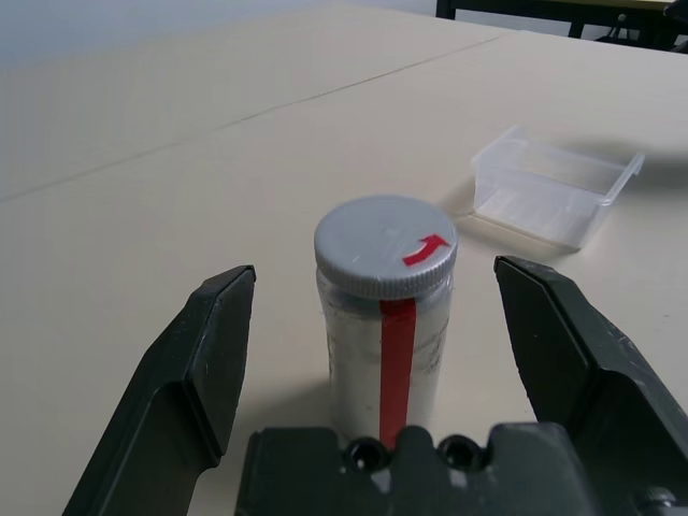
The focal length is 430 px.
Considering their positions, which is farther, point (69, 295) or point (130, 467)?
point (69, 295)

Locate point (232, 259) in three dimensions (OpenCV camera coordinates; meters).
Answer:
(-0.083, -0.001, 0.302)

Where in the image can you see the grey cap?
[385,247]

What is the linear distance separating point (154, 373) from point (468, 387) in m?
0.18

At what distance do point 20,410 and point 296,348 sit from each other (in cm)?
14.2

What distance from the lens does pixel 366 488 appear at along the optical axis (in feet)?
0.18

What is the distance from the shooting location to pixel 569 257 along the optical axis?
304 millimetres

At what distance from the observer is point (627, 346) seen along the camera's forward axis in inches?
3.11

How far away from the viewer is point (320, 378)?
0.22 meters

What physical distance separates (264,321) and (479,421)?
0.434ft

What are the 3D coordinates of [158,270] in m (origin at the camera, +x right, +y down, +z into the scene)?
(-0.133, 0.007, 0.295)

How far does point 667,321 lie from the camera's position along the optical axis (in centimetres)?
25.3

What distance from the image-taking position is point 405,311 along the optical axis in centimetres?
13.0

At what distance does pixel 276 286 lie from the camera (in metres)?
0.28

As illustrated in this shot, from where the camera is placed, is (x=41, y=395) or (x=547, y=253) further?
(x=547, y=253)

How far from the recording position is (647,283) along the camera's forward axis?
0.28 metres

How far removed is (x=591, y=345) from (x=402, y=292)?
0.05 metres

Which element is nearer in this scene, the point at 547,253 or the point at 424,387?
the point at 424,387
